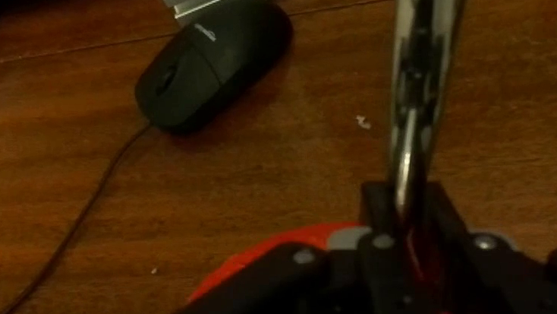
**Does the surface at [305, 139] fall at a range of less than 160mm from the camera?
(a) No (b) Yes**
(a)

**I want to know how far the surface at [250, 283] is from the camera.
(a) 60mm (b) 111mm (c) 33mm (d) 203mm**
(b)

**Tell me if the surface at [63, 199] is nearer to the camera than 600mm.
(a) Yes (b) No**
(a)

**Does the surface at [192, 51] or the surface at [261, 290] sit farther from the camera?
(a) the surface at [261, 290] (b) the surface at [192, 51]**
(b)

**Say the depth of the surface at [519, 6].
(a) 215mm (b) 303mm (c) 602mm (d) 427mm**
(b)

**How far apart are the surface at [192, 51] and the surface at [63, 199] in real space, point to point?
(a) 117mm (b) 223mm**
(a)

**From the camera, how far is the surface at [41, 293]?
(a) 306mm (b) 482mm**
(a)

